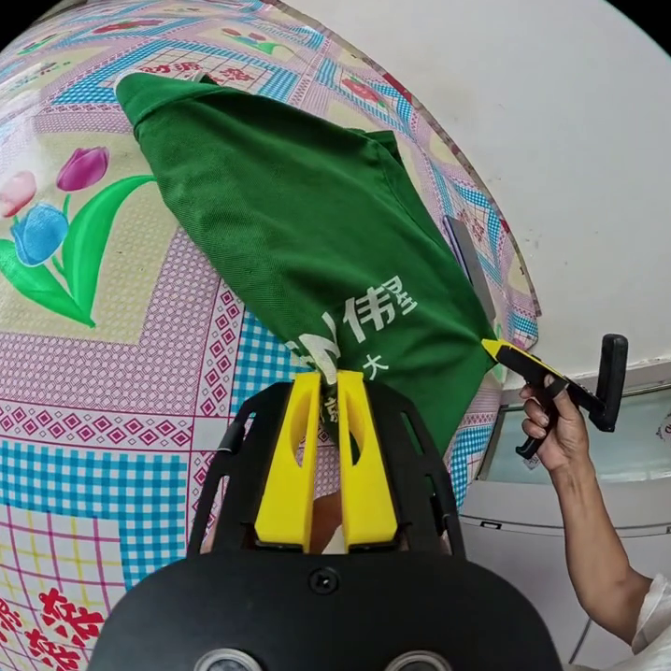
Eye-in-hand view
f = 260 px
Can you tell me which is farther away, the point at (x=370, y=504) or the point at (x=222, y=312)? point at (x=222, y=312)
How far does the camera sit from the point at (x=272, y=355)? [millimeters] 176
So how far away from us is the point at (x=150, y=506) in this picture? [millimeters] 104
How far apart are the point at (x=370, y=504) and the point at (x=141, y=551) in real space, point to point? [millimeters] 144
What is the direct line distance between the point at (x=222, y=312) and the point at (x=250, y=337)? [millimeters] 25
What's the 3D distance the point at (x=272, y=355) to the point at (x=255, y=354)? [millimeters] 13
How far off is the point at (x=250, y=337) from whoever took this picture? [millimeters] 169
